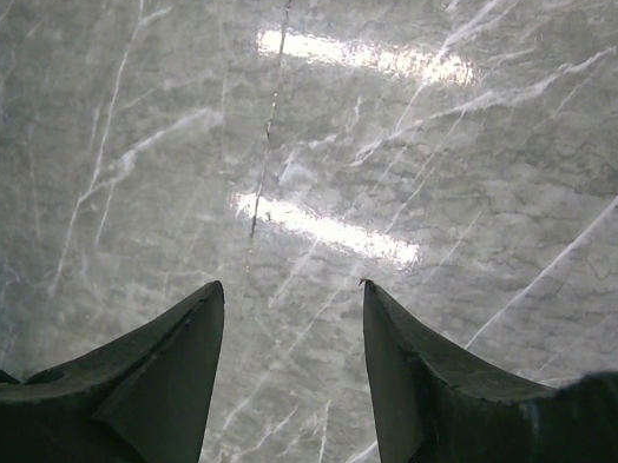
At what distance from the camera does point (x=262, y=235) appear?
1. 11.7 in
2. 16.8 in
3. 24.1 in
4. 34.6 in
1
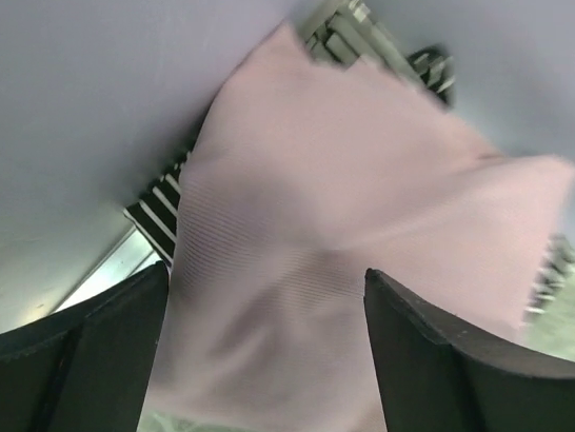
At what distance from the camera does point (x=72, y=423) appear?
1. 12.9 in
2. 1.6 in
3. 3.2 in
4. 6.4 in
3
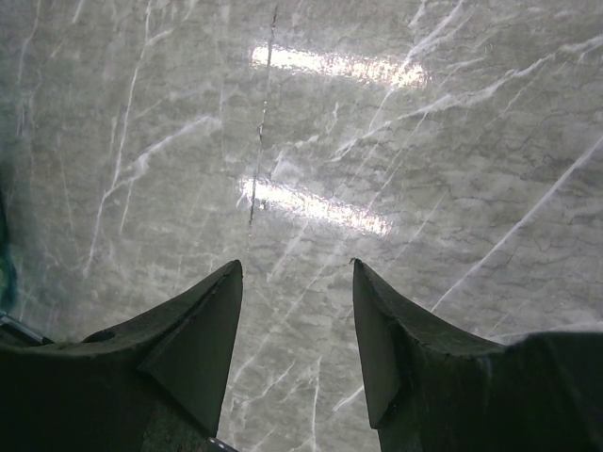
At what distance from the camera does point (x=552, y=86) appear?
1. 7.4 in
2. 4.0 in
1
